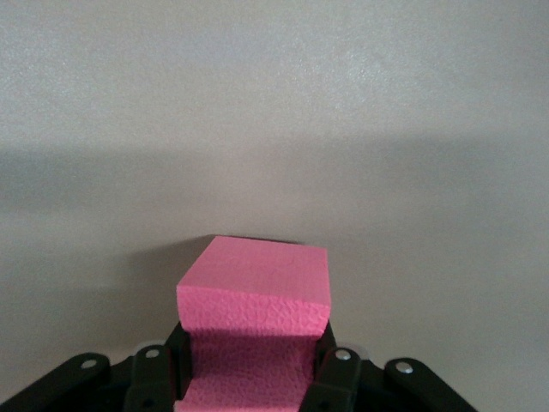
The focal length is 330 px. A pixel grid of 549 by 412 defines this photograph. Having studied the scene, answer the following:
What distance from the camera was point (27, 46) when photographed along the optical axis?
15.0 cm

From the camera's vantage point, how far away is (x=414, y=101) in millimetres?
184

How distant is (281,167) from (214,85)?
54mm

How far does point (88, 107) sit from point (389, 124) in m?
0.16

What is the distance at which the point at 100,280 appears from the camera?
18.2 centimetres

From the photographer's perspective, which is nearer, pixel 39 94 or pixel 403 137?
pixel 39 94

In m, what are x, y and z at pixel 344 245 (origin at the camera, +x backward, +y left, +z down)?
(-0.199, -0.040, 0.022)

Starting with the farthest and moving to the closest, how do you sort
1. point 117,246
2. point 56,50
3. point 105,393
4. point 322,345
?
point 117,246
point 56,50
point 322,345
point 105,393

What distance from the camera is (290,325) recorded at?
125mm

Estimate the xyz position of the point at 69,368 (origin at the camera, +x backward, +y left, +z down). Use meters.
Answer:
(-0.104, 0.066, 0.050)

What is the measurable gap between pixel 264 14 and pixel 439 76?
3.96 inches

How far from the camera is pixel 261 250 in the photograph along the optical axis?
0.16 meters

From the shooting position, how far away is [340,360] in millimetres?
113

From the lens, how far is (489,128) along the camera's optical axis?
19.4cm

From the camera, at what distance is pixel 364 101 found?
0.589ft

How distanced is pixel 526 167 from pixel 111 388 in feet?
0.80
